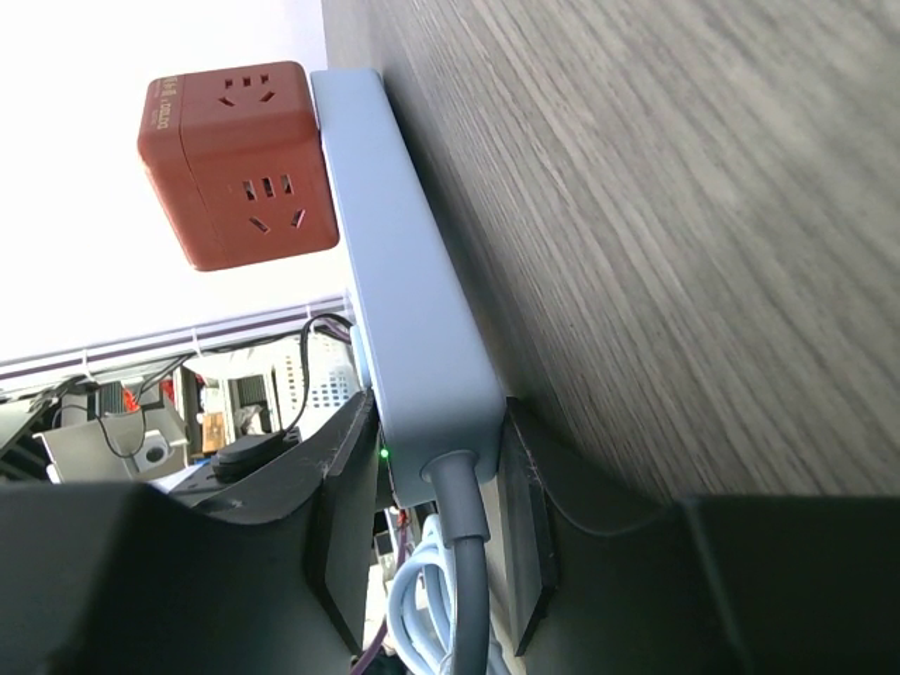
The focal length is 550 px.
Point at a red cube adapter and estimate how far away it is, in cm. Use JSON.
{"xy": [229, 148], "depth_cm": 17.4}
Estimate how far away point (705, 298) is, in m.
0.065
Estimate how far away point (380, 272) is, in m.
0.138
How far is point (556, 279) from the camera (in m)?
0.105
